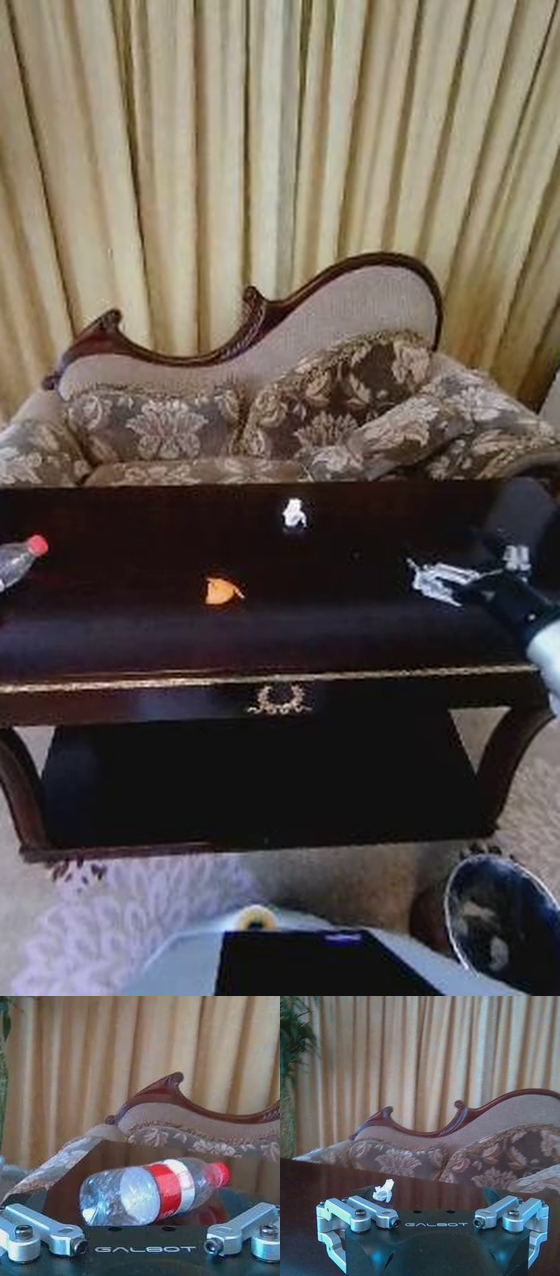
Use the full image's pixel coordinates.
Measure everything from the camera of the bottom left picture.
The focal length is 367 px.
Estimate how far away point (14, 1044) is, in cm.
251.2
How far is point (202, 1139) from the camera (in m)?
1.634
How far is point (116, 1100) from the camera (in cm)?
243.8
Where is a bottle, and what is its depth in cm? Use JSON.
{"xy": [152, 1190], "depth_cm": 37.6}
